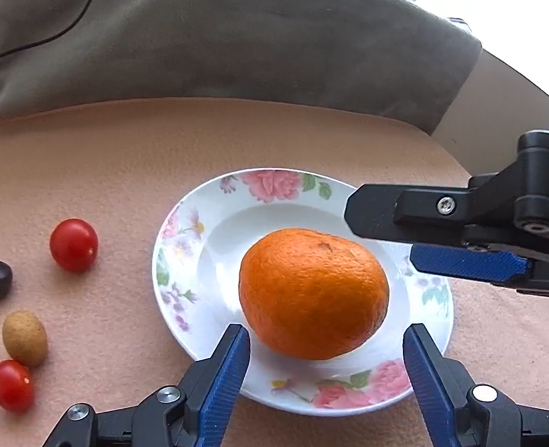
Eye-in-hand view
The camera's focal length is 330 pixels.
the spot at (53, 215) camera depth = 202 mm
nearest pick (the spot at (372, 96), the spot at (462, 340)) = the spot at (462, 340)
the spot at (115, 239) depth estimate = 203 mm
the spot at (247, 304) z-depth = 138 mm
measured distance the spot at (53, 215) to the spot at (372, 96) = 396 mm
